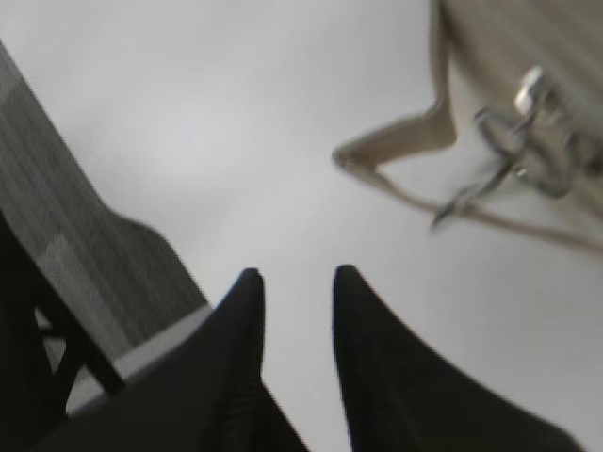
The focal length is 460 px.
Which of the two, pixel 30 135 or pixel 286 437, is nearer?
pixel 286 437

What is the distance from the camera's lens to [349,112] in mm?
240

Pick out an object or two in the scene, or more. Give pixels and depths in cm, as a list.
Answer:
- dark grey structure [74,245]: 115.3 cm

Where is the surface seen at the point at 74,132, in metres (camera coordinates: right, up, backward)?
(-0.160, 0.054, -0.326)

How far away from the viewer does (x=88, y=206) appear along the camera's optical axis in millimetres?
1135

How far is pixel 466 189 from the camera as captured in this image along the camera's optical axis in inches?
8.44

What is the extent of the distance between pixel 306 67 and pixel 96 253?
1.025m

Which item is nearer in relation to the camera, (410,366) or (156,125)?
(410,366)

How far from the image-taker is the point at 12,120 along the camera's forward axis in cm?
123.8

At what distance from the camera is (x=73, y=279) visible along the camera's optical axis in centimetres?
115.6

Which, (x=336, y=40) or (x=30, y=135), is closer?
(x=336, y=40)

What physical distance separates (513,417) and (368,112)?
0.191m

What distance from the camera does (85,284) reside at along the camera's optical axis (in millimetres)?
1140

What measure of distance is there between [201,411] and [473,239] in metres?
0.172

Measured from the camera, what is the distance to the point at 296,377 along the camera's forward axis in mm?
245

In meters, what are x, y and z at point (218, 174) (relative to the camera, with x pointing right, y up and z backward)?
(-0.051, 0.020, -0.275)

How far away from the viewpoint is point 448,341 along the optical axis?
214mm

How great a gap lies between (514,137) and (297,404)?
17.0 centimetres
